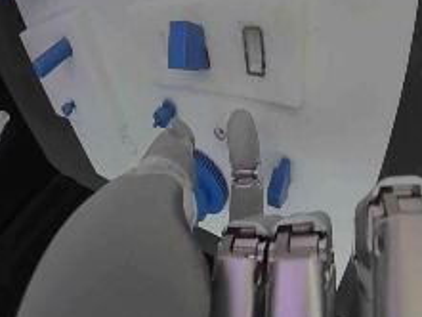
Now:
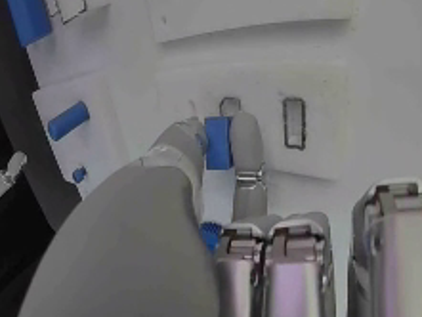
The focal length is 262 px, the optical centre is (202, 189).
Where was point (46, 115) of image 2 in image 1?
[34, 53]
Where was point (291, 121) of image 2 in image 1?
[251, 49]
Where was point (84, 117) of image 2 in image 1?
[68, 52]
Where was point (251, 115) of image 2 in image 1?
[214, 44]
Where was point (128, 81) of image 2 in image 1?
[105, 14]
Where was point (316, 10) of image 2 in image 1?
out of view
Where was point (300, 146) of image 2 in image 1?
[261, 73]
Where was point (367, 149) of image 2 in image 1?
[328, 79]
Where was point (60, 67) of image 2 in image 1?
[43, 6]
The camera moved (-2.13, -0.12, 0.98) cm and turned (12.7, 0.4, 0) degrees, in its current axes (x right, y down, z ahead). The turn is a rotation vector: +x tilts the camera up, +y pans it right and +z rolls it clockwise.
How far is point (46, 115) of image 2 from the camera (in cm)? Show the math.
Match in image 1: (34, 53)
Lens distortion: too large to triangulate
Depth ≈ 27.2 cm
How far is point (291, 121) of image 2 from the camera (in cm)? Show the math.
Match in image 1: (251, 49)
Lens distortion: too large to triangulate
Depth ≈ 13.0 cm
